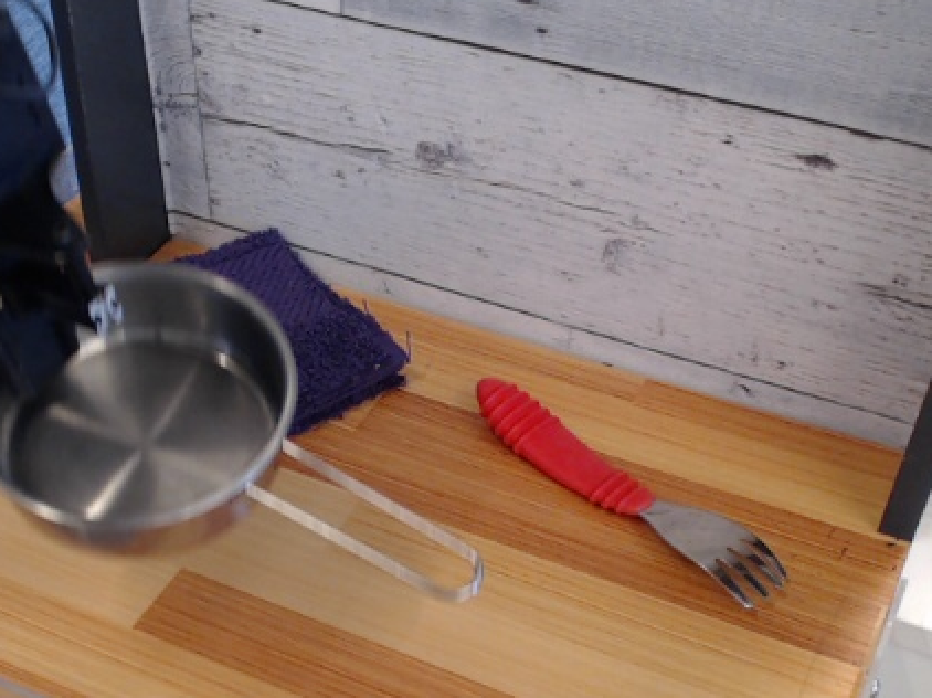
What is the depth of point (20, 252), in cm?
36.3
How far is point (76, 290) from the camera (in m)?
0.37
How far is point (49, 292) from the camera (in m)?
0.38
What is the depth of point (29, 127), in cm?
37.7
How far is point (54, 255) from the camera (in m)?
0.36
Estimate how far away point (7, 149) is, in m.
0.37
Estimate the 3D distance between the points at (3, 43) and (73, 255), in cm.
6.1
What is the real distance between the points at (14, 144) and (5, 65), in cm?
2.2
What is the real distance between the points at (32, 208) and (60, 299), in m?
0.03
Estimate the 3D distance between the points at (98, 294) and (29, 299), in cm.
2.8
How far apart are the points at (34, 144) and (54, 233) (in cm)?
3.6
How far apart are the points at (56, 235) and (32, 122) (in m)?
0.04
